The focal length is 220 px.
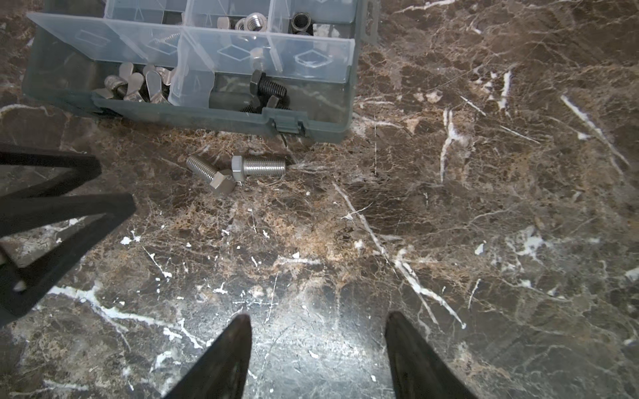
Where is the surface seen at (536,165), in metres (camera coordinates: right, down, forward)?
(0.213, -0.029, 0.218)

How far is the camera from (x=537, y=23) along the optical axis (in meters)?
0.234

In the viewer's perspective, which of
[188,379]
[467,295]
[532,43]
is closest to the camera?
[188,379]

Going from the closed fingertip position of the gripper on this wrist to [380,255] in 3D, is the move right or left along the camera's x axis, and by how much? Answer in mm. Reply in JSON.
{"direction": "right", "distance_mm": 60}

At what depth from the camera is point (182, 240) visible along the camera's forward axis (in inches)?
9.00

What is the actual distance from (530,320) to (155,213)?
37.3 cm

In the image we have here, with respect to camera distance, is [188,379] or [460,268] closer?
[188,379]

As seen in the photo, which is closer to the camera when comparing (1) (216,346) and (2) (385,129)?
(1) (216,346)

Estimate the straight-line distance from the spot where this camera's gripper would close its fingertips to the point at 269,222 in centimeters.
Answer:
14.2

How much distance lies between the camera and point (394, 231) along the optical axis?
0.218 metres

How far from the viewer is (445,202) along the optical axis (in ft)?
0.718

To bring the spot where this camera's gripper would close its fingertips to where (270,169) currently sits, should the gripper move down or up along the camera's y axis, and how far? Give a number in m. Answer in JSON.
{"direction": "up", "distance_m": 0.077}

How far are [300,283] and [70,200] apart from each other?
171 mm

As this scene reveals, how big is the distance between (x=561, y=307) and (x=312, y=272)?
0.228m

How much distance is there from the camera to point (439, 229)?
21.6 cm

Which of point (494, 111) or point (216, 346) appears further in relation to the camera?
point (494, 111)

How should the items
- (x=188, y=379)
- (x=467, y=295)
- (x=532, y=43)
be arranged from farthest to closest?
(x=532, y=43)
(x=467, y=295)
(x=188, y=379)

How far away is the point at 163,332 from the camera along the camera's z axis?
220mm

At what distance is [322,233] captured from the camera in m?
0.222

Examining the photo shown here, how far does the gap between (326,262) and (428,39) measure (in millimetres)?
243

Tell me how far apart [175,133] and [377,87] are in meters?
0.220

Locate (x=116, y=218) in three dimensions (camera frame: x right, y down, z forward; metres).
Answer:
(-0.139, 0.013, 0.155)

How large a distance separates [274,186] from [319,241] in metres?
0.069

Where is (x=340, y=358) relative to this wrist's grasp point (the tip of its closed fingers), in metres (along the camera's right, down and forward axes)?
(0.020, 0.089, 0.113)

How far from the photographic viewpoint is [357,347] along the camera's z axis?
20.9 centimetres

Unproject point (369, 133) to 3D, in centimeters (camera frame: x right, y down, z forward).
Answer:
(5.3, -6.1, 23.0)

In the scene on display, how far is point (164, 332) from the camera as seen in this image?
0.219 meters
